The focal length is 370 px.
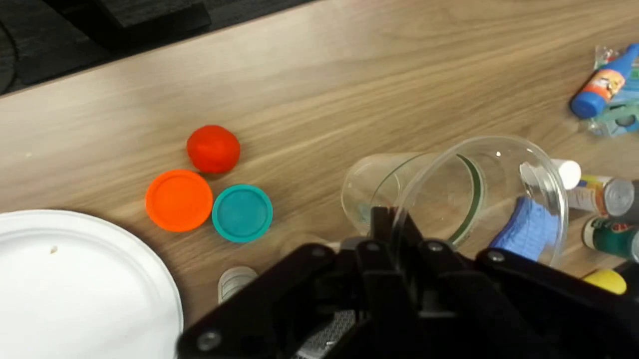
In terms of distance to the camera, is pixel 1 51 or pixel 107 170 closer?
pixel 107 170

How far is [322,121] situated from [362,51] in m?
0.08

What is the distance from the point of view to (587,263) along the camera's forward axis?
50.1 cm

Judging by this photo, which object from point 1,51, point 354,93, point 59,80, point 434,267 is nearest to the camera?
point 434,267

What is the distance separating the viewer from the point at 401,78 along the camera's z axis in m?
0.39

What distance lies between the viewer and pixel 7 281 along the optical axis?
31.4cm

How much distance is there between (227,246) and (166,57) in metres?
0.19

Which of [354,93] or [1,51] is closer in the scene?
[354,93]

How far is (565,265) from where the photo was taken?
0.49 metres

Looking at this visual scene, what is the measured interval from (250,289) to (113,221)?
0.29m

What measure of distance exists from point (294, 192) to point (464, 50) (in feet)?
0.81

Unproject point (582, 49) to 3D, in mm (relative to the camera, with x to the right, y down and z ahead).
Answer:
(323, -164, 453)

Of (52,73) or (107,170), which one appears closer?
(107,170)

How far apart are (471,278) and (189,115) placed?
303mm

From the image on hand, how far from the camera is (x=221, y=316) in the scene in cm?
9.2

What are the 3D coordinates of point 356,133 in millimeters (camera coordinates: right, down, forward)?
(37, -51, 387)

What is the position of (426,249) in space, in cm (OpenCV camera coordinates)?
(3.7, 2.4, 13.0)

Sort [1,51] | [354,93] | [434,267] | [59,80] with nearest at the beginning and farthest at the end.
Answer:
[434,267] → [59,80] → [354,93] → [1,51]

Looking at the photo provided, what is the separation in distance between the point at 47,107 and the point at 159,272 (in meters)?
0.17

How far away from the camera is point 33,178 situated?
0.31 m

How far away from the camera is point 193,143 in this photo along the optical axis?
0.31m

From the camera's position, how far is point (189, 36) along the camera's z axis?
1279 mm

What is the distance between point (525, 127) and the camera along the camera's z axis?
445 millimetres
